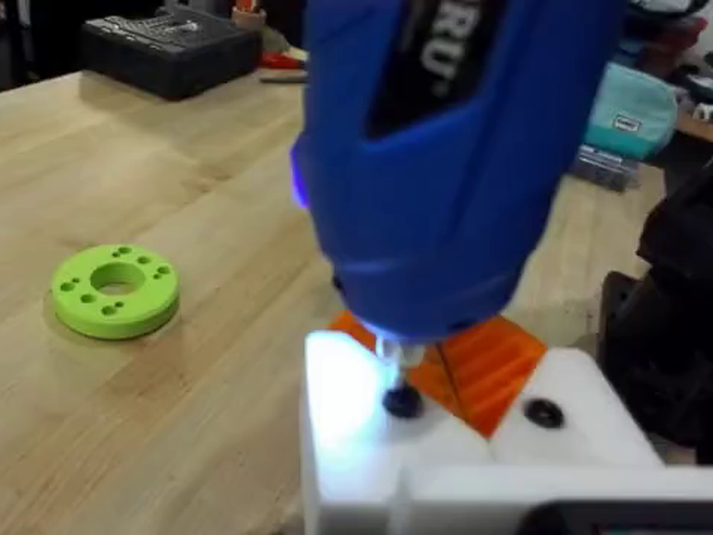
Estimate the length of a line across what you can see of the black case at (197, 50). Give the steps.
Actual size ~ 26.1 cm
Opposite edges: (87, 65), (260, 42)
Size in the image = sqrt((260 - 87)**2 + (65 - 42)**2) = 175 px
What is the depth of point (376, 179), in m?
0.10
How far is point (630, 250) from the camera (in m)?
0.60
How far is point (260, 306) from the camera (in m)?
0.42
